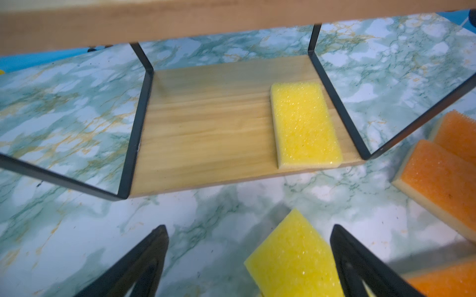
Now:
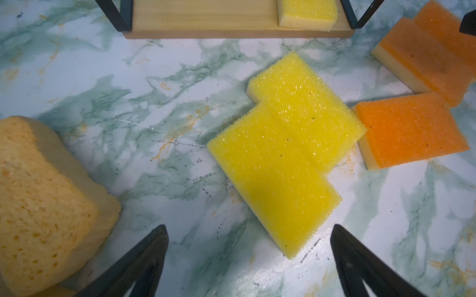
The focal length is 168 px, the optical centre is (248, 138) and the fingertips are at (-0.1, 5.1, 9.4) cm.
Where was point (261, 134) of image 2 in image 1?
out of view
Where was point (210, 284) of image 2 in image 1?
out of view
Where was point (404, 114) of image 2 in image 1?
out of view
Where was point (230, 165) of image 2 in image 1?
out of view
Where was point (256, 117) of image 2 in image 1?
out of view
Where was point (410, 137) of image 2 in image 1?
out of view
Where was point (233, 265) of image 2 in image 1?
out of view
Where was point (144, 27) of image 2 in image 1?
[142, 189]
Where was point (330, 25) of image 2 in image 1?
[336, 164]
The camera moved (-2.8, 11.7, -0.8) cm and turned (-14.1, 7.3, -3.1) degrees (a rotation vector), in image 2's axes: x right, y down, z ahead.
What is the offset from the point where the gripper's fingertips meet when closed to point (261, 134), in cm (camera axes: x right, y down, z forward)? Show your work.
Match in image 1: out of view, so can't triangulate
Depth ≈ 16.1 cm
Right of the camera = (x - centre x) × depth / focal length = (261 - 248) × 16.1 / 168 = 1.2 cm
Down from the camera = (y - centre y) × depth / focal length = (134 - 138) × 16.1 / 168 = -0.4 cm
From the fingertips = (right, down, depth) - fingertips = (1.2, -0.4, 16.1) - (-0.1, 5.1, 9.4) = (1.3, -5.5, 6.7) cm
Between the fingers? no
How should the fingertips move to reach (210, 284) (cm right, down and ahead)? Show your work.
Match in image 1: out of view, so can't triangulate
Depth ≈ 14.0 cm
Right of the camera ≈ -3.3 cm
Down from the camera ≈ 11.5 cm
From the fingertips = (right, down, depth) - fingertips = (-3.3, 11.5, 14.0) - (-0.1, 5.1, 9.4) = (-3.2, 6.4, 4.6) cm
Between the fingers? no
